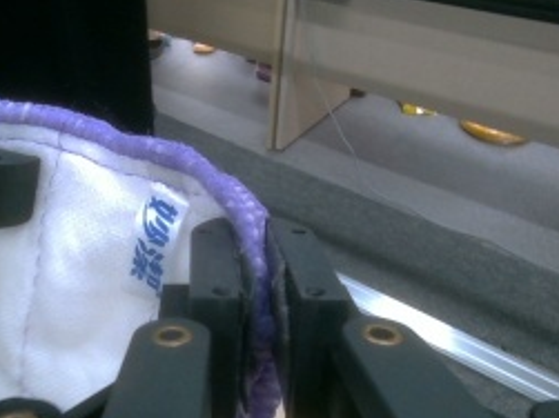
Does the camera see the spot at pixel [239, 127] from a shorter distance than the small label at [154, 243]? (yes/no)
no

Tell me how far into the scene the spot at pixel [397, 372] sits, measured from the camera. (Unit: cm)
~6.3 centimeters

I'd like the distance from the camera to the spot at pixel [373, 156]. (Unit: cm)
~185.1 centimeters

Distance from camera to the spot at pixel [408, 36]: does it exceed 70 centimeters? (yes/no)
yes

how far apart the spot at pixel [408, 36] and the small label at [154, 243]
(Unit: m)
~1.435 meters

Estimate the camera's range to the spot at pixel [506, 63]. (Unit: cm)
~132.5 centimeters

